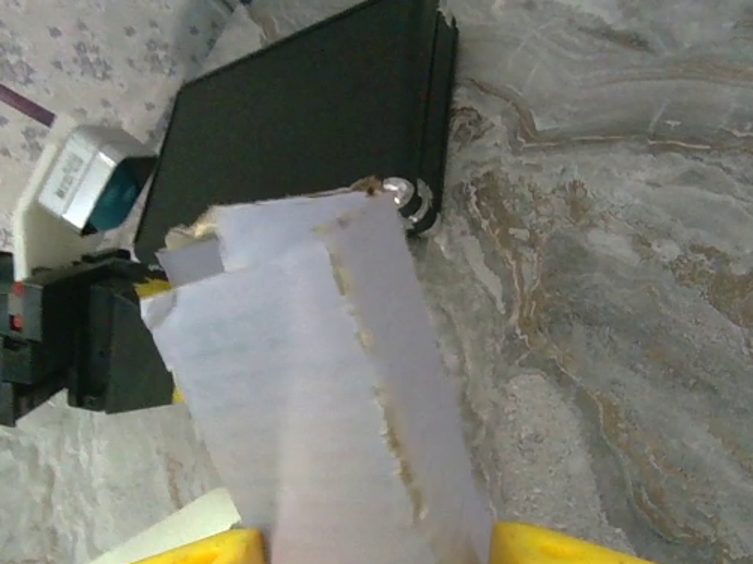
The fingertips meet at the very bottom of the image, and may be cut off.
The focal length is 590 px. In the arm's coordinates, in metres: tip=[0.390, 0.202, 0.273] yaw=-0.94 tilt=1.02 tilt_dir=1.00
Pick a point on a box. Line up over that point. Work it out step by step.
Box: pixel (324, 422)
Where the gripper would land: (377, 553)
Offset right in the image ≈ 0.006 m (measured in the arm's xy plane; from this camera angle, the point appears left of the landing spot)
Offset up in the image ≈ 0.014 m
Image right, in the arm's axes = (cos(yaw), sin(yaw)) = (cos(-0.94), sin(-0.94)) = (0.590, -0.808)
Image up, in the arm's axes = (-sin(yaw), cos(yaw)) = (0.808, 0.590)
Move = offset right * image right + offset up * image up = 0.006 * (0.590, -0.808) + 0.014 * (0.808, 0.590) = (0.015, 0.003) m
Target = tip + move = (0.390, 0.202) + (0.015, 0.003) = (0.405, 0.205) m
Distance to move = sqrt(0.015^2 + 0.003^2) = 0.015 m
Lined up to begin with (within 0.02 m)? 0.015 < 0.02, so yes
